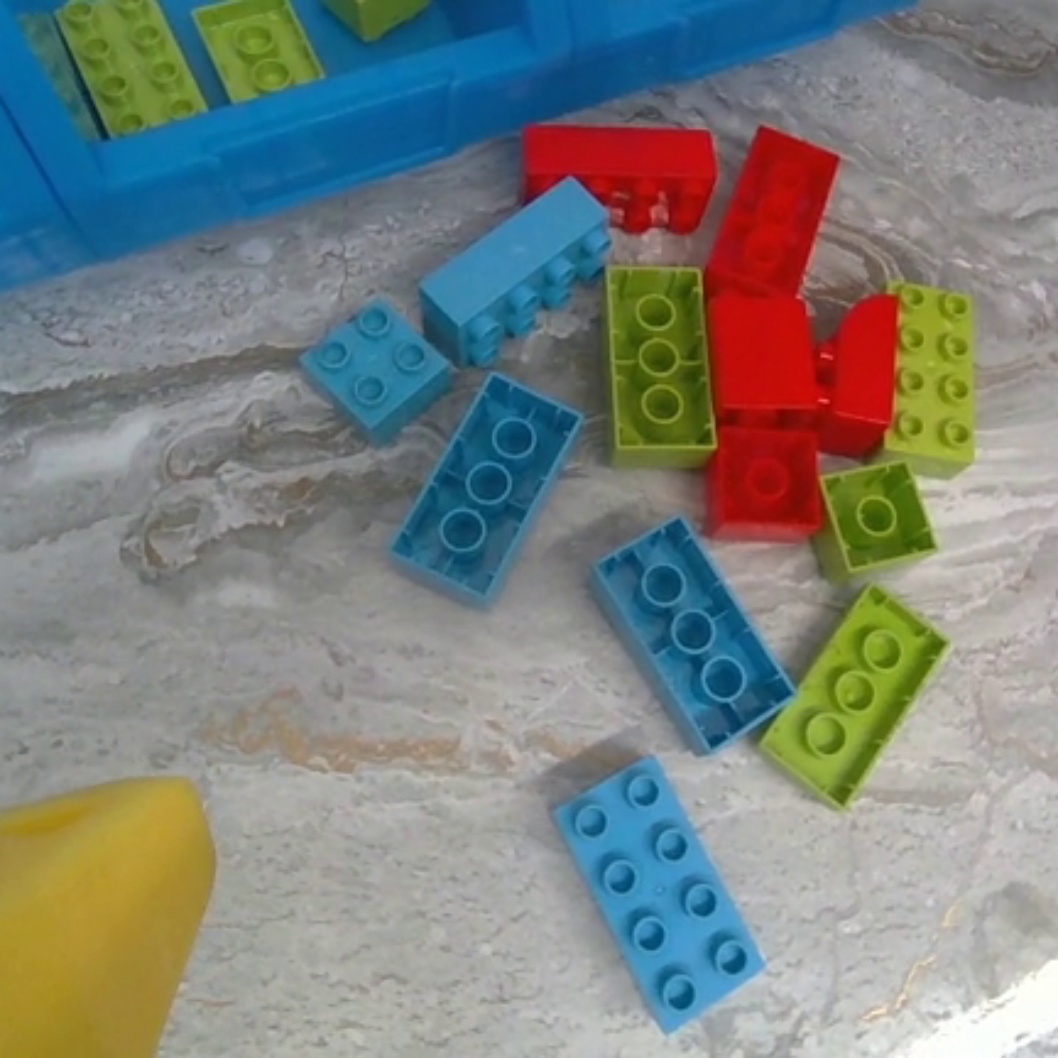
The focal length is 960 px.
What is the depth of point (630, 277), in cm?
31.4
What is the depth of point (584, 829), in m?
0.258
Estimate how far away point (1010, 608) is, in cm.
32.2
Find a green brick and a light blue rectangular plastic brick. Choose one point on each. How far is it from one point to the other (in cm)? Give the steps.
Green brick: pixel (858, 691), depth: about 29.5 cm
Light blue rectangular plastic brick: pixel (481, 500), depth: about 28.0 cm
Offset in the image plane: about 12.7 cm
Depth offset = 29.5 - 28.0 = 1.5 cm
Total distance = sqrt(offset in the image plane^2 + depth offset^2) = sqrt(12.7^2 + 1.5^2) = 12.8 cm
